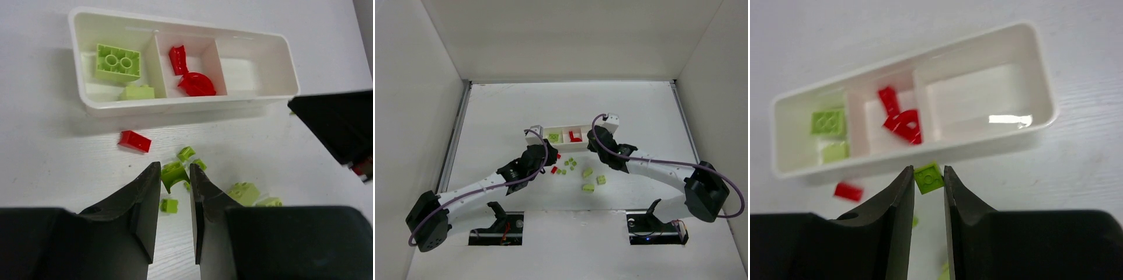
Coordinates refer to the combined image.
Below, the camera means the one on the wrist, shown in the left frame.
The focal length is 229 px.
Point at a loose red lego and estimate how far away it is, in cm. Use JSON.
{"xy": [134, 140], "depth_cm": 25.6}
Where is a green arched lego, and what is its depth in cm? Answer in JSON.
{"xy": [171, 176], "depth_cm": 14.9}
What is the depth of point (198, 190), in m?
0.10
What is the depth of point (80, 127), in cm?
24.8
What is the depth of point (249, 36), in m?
0.32
